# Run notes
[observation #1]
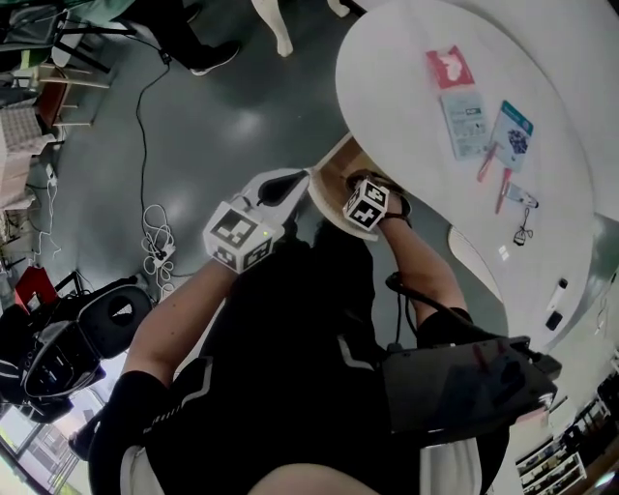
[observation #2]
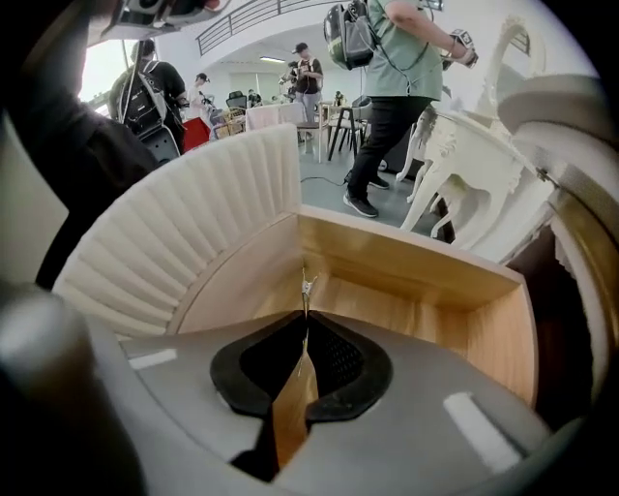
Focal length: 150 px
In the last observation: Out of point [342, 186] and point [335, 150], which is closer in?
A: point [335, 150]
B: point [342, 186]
B: point [342, 186]
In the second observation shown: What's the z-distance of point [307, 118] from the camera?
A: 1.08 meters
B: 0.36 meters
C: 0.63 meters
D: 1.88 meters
D: 1.88 meters
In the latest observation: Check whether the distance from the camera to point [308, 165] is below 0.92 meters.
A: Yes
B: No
B: No
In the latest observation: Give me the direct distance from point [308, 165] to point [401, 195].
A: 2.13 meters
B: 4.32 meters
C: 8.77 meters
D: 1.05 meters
D: 1.05 meters
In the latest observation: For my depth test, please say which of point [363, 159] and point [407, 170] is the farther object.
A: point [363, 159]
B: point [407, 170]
B: point [407, 170]
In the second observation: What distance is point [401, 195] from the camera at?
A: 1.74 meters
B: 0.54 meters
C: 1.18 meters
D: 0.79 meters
C: 1.18 meters
